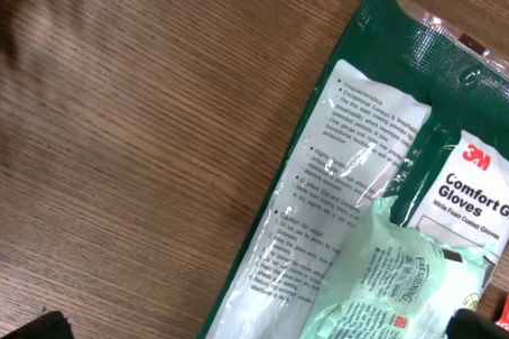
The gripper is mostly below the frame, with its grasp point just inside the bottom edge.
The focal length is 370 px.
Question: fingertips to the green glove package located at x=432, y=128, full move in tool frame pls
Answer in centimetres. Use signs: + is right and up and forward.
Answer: 8.5, 2.6, 10.7

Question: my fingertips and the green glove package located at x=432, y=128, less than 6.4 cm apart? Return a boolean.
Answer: False

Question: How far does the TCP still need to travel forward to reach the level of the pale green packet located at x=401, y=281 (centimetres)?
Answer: 5.1

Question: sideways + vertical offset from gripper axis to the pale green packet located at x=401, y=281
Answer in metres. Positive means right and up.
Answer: 0.058, -0.023

